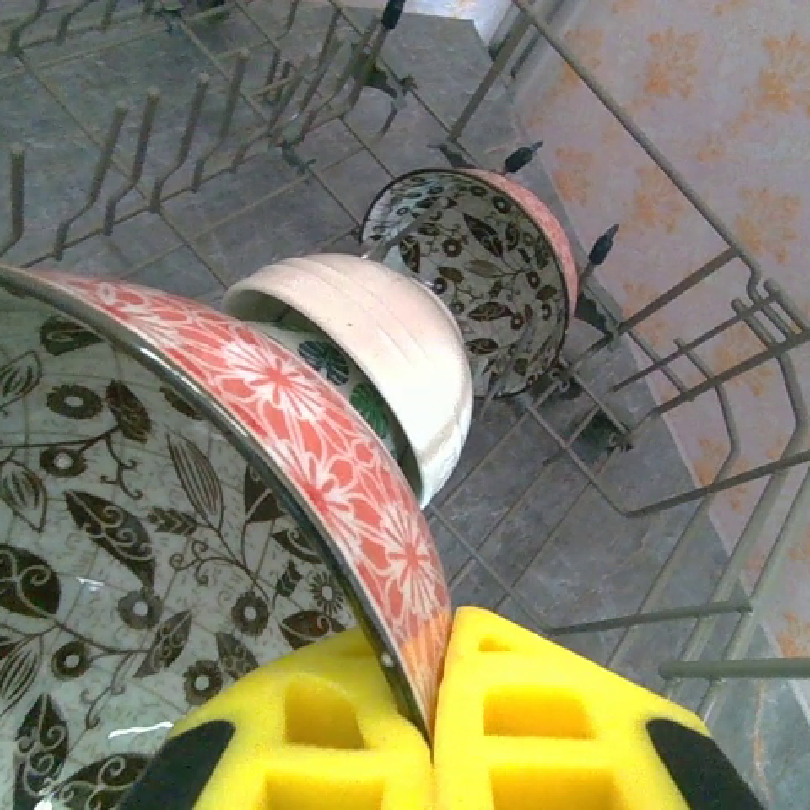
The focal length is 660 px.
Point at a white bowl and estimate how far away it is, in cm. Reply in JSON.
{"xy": [390, 324], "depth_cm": 23.1}
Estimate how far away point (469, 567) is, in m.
0.359
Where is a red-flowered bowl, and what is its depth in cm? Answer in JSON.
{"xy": [139, 502], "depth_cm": 13.1}
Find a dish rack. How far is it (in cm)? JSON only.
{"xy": [289, 97], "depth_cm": 43.6}
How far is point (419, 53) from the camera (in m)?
0.514
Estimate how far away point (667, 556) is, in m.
0.425
